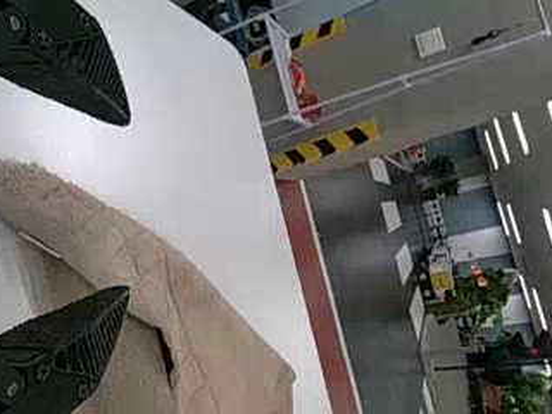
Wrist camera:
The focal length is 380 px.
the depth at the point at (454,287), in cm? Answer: The depth is 847.9cm.
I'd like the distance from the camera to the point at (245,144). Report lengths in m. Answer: The camera is 0.553m from the point at (245,144).
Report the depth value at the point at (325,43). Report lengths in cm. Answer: Looks like 210.4cm.
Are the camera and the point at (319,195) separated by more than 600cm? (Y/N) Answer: N
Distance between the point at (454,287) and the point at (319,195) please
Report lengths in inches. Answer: ~252.5in
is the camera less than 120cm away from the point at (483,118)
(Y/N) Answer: N
